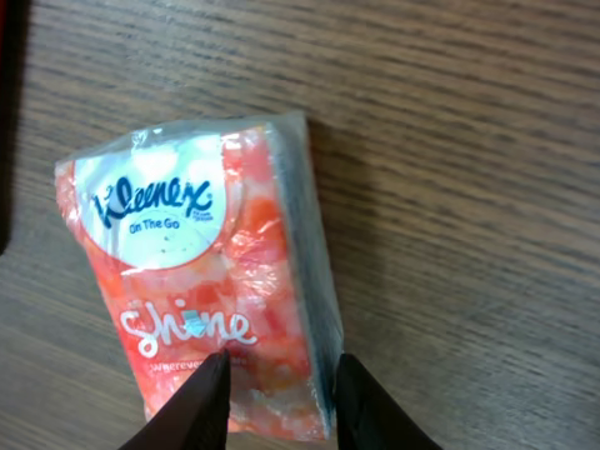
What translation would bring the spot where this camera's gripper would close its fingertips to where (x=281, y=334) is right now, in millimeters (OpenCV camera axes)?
(1, -12, -9)

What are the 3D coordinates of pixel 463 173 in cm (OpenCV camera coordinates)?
(3.6, -1.2, 9.2)

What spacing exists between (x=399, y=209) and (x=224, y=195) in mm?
43

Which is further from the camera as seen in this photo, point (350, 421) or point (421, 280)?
point (421, 280)

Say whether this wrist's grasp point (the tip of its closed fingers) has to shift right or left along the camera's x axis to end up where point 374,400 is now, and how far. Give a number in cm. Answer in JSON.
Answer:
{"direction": "right", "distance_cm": 1.7}

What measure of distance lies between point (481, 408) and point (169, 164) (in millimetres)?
102

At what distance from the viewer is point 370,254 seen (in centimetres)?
10.3

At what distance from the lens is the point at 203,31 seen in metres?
0.094

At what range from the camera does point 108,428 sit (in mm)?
149

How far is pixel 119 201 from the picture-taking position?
8.4 centimetres

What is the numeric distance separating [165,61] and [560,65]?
8.6cm

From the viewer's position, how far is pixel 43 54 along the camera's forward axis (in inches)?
4.12

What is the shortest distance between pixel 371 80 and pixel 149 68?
0.180ft

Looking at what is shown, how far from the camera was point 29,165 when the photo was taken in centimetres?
11.8

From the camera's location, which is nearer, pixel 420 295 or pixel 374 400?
pixel 374 400

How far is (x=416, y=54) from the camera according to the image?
86 millimetres

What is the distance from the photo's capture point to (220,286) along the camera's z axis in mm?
85

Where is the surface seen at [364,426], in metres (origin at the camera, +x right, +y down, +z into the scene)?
(0.011, 0.034, 0.068)

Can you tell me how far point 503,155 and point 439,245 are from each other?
2.4cm

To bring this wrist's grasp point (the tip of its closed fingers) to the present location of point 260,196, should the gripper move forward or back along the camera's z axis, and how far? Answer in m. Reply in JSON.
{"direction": "back", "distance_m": 0.017}

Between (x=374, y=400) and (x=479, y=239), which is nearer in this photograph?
(x=374, y=400)

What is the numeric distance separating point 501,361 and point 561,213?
41 millimetres

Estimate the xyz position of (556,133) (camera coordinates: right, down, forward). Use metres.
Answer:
(0.053, -0.019, 0.085)

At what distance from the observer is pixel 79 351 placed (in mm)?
139

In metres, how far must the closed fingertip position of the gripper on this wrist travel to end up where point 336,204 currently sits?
0.042
